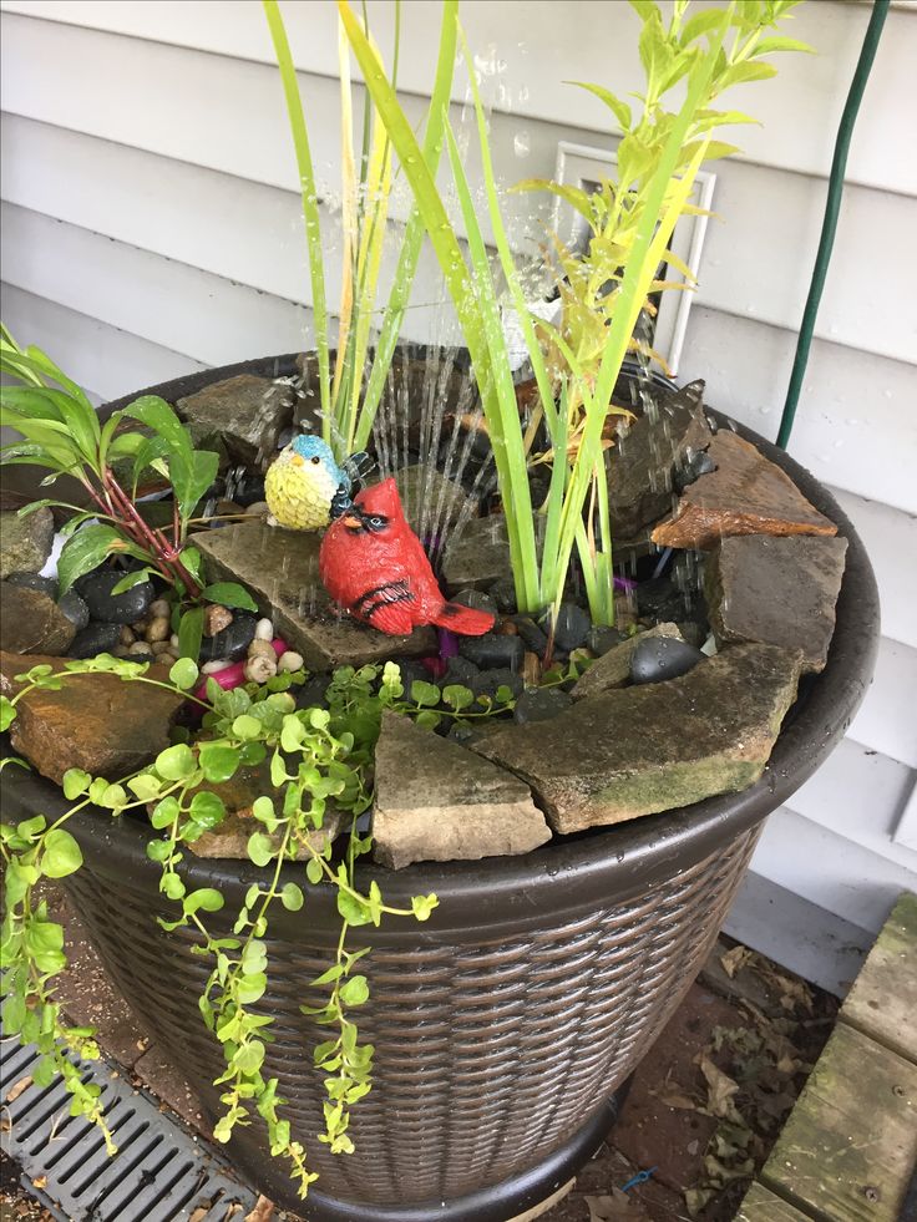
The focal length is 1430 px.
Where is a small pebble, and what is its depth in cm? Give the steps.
Location: (663, 659)
Edge pixels: (631, 665), (700, 652)
Size in the image = sqrt((700 - 631)^2 + (665 - 652)^2) = 70 px
Physical size: about 3.8 cm
Depth = focal length * physical size / size in the image = 1430 * 3.8 / 70 = 77.6 cm
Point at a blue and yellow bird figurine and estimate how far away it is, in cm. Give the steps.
Location: (305, 485)
Edge pixels: (295, 530), (318, 437)
Size in the image = sqrt((318 - 295)^2 + (530 - 437)^2) = 96 px
Physical size: about 5.7 cm
Depth = focal length * physical size / size in the image = 1430 * 5.7 / 96 = 84.9 cm
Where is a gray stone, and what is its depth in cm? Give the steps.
Location: (655, 740)
Edge pixels: (528, 782), (795, 693)
Size in the image = sqrt((795 - 528)^2 + (782 - 693)^2) = 281 px
Physical size: about 13.9 cm
Depth = focal length * physical size / size in the image = 1430 * 13.9 / 281 = 70.7 cm
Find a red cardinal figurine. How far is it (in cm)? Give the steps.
Location: (388, 571)
Edge pixels: (339, 517), (464, 635)
Size in the image = sqrt((464 - 339)^2 + (635 - 517)^2) = 172 px
Physical size: about 9.7 cm
Depth = focal length * physical size / size in the image = 1430 * 9.7 / 172 = 80.6 cm
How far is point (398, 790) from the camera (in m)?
0.680
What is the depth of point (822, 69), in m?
0.888
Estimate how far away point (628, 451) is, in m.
0.934
